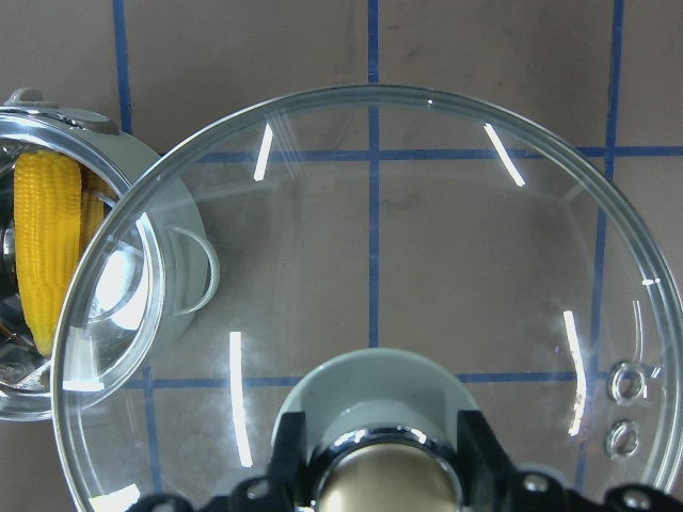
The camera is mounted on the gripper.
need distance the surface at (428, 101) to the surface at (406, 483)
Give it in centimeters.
About 13.6 centimeters
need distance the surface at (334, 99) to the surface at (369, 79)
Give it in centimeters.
About 30.8 centimeters
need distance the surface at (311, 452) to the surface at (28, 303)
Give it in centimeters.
About 39.0 centimeters
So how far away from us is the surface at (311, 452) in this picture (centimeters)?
About 14.2 centimeters
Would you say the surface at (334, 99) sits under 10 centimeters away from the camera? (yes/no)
No
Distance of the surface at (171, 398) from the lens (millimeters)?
About 448 millimeters
